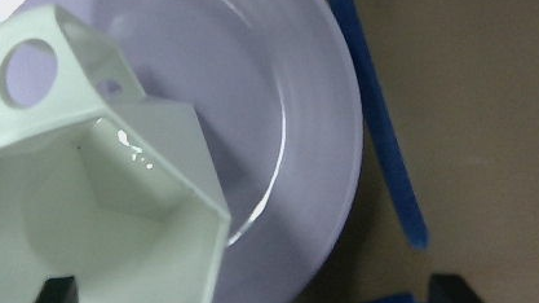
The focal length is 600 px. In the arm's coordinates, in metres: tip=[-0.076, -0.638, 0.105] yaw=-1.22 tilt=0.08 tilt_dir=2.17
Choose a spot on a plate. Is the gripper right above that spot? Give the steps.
Plate: pixel (222, 27)
Where the gripper would land: (256, 169)
Offset right in the image ≈ -0.014 m
Offset up in the image ≈ 0.063 m
Image right, in the arm's axes = (cos(yaw), sin(yaw)) = (cos(-1.22), sin(-1.22)) = (0.344, -0.939)
Image up, in the arm's axes = (-sin(yaw), cos(yaw)) = (0.939, 0.344)
Move = offset right * image right + offset up * image up = -0.014 * (0.344, -0.939) + 0.063 * (0.939, 0.344) = (0.054, 0.035) m
New position = tip + move = (-0.076, -0.638) + (0.054, 0.035) = (-0.022, -0.603) m
Distance to move = sqrt(0.054^2 + 0.035^2) = 0.064 m
Lined up (within 0.02 m)? 0.064 >= 0.02, so no
